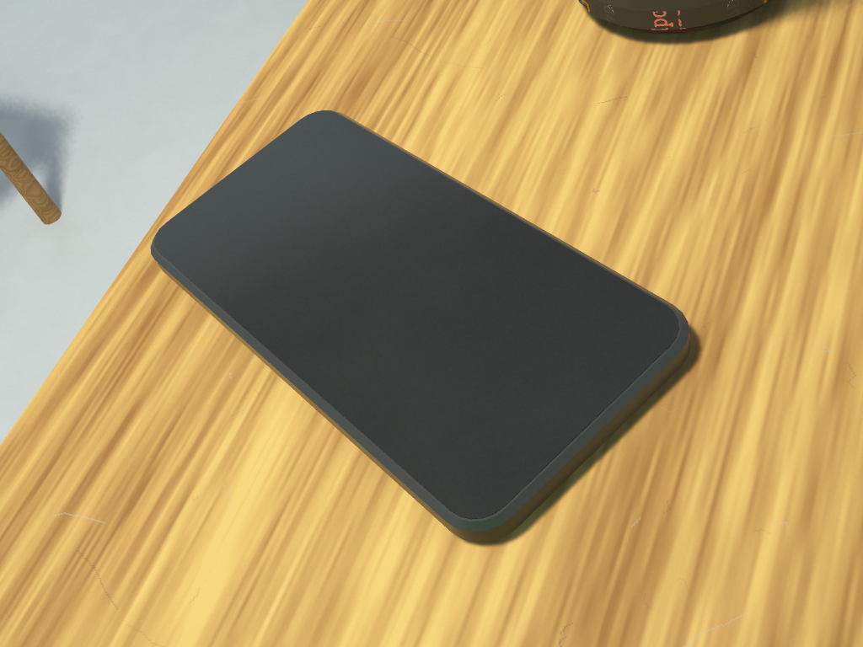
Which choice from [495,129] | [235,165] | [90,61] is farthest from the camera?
[90,61]

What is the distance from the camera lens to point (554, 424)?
0.726ft

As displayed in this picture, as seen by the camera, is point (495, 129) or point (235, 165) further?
point (235, 165)

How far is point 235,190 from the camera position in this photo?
0.301 m

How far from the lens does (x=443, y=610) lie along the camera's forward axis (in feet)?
0.690

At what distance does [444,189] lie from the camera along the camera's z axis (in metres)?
0.277

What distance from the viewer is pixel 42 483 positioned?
26.2cm

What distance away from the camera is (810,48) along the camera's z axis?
285 millimetres

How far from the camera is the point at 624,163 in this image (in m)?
0.277

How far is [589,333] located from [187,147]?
1267 mm

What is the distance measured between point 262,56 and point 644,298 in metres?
1.366

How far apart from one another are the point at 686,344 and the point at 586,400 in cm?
2.6

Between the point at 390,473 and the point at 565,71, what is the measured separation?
0.143 metres

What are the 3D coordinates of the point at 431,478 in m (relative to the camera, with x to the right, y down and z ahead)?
(0.000, 0.033, 0.221)

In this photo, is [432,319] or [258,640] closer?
[258,640]

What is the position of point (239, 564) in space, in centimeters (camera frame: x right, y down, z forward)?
(-4.3, 5.4, 23.0)

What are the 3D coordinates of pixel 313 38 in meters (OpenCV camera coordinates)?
(-0.040, -0.098, 0.356)

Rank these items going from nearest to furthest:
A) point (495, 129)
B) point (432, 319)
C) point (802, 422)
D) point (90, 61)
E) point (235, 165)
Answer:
point (802, 422), point (432, 319), point (495, 129), point (235, 165), point (90, 61)

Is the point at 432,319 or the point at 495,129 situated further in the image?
the point at 495,129

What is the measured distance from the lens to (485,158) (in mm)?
293

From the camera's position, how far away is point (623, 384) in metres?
0.223

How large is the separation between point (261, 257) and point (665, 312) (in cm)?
11.0

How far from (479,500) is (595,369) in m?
0.039
